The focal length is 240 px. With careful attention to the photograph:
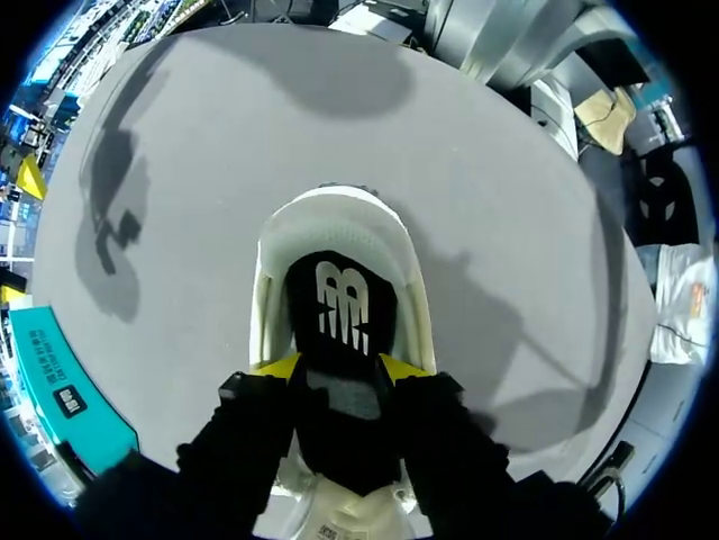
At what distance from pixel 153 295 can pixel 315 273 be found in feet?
0.624

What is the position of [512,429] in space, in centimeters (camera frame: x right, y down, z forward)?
(18.6, 18.5, 18.1)

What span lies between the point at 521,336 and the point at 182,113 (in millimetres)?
433

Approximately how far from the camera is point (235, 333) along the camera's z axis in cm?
17.5

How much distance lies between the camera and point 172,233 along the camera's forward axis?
174 millimetres

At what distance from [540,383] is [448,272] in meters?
0.185

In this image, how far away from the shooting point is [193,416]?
17.3 cm

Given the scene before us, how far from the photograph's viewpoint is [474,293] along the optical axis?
7.07 inches

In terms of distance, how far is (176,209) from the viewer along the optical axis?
17.5 centimetres

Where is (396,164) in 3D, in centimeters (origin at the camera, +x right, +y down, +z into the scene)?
(3.6, -8.5, 17.9)

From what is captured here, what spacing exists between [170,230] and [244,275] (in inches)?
3.76

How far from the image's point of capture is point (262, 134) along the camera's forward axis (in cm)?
17.7

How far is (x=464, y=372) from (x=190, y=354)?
0.822 feet

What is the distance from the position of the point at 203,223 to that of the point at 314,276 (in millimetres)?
134

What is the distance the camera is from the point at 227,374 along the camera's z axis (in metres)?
0.175

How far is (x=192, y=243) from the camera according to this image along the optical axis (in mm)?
175

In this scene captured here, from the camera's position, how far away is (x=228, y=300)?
17.6cm

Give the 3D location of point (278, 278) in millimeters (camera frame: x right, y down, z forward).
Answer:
(-35, 4, 108)
